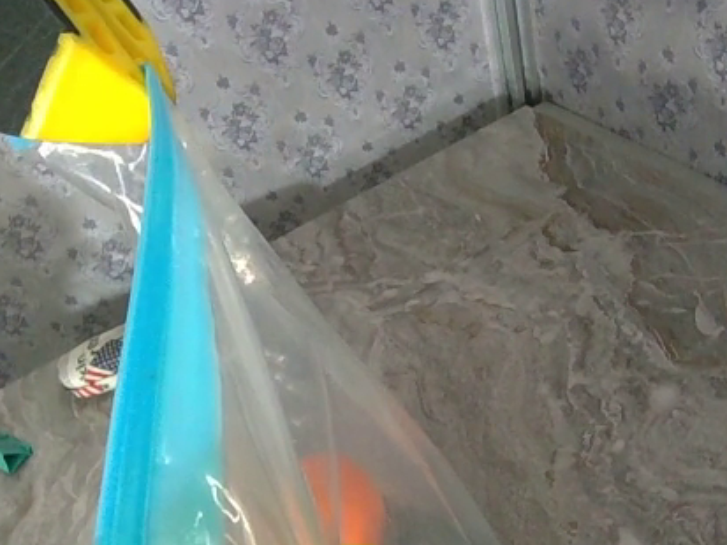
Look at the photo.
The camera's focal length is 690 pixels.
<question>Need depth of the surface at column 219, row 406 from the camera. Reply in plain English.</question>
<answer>In this image, the depth of the surface at column 219, row 406 is roughly 6.8 centimeters.</answer>
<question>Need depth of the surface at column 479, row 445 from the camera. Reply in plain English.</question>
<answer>Looking through the camera, the surface at column 479, row 445 is about 44.0 centimeters away.</answer>
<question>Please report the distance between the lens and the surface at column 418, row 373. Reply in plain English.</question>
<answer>The z-distance from the camera to the surface at column 418, row 373 is 50.0 centimeters.</answer>
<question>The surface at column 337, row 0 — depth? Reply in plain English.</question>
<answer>Seen from the camera, the surface at column 337, row 0 lies at a depth of 66.2 centimeters.</answer>
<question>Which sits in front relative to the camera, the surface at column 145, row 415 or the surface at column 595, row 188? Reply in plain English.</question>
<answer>Depth-wise, of the surface at column 145, row 415 and the surface at column 595, row 188, the nearer is the surface at column 145, row 415.</answer>
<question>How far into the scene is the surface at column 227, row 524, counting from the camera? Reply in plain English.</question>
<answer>The camera sees the surface at column 227, row 524 at a depth of 6.1 centimeters.</answer>
